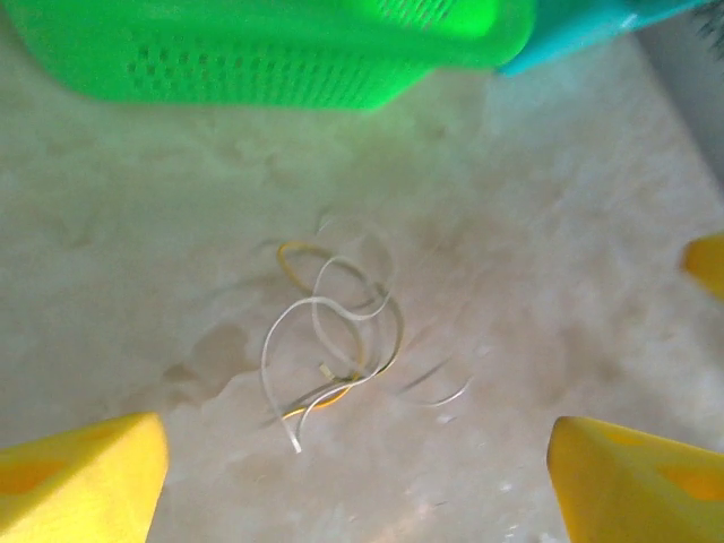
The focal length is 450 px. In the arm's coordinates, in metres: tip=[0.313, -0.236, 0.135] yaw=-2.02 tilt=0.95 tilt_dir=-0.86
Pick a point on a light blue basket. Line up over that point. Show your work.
Light blue basket: pixel (569, 25)
Spot straight below the gripper: (224, 446)
Offset right in the picture ~ 0.175 m
Offset up in the picture ~ 0.261 m
Picture right, in the arm's axes = (cos(yaw), sin(yaw)) = (cos(-2.02), sin(-2.02)) = (-0.434, -0.901)
Picture up, in the arm's axes = (-sin(yaw), cos(yaw)) = (0.901, -0.434)
Move = offset right * picture right + offset up * picture up = 0.175 * (-0.434, -0.901) + 0.261 * (0.901, -0.434) = (0.159, -0.271) m
New position = tip + move = (0.313, -0.236) + (0.159, -0.271) = (0.472, -0.507) m
Length of the move = sqrt(0.159**2 + (-0.271)**2) = 0.314 m
Lined up before the move (within 0.02 m)? 0.314 >= 0.02, so no
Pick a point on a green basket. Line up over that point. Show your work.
Green basket: pixel (401, 45)
Spot straight below the gripper: (224, 446)
Offset right in the picture ~ 0.028 m
Offset up in the picture ~ 0.147 m
Picture right, in the arm's axes = (cos(yaw), sin(yaw)) = (cos(-2.02), sin(-2.02)) = (-0.434, -0.901)
Picture up, in the arm's axes = (-sin(yaw), cos(yaw)) = (0.901, -0.434)
Move = offset right * picture right + offset up * picture up = 0.028 * (-0.434, -0.901) + 0.147 * (0.901, -0.434) = (0.120, -0.089) m
New position = tip + move = (0.313, -0.236) + (0.120, -0.089) = (0.433, -0.325) m
Length of the move = sqrt(0.120**2 + (-0.089)**2) = 0.149 m
Lined up before the move (within 0.02 m)? 0.149 >= 0.02, so no
